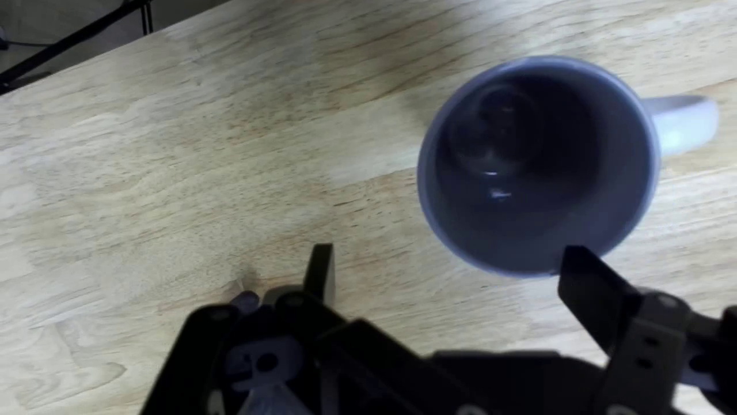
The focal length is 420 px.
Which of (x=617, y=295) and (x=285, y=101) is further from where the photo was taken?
(x=285, y=101)

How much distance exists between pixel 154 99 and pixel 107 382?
0.281 metres

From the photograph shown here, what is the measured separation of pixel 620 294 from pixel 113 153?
341mm

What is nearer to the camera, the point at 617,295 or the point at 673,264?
the point at 617,295

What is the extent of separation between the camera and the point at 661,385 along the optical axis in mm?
78

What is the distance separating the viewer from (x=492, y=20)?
10.00 inches

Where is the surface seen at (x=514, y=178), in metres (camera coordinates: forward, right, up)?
(0.259, 0.088, 0.019)

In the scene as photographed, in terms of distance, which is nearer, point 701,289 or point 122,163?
point 701,289

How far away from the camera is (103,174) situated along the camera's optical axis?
0.329m

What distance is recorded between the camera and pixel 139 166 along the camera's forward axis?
0.322m

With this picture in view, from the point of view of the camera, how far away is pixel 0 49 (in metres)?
1.022

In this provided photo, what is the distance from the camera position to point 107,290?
367 millimetres

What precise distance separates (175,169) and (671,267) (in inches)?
14.15

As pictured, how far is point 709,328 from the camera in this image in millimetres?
112

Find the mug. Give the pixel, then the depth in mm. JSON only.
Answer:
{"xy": [535, 191], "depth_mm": 232}

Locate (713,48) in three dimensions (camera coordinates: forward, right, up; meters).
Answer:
(0.242, 0.196, 0.092)

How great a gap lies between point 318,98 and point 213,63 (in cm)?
7.6

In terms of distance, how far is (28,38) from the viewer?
1.027 metres
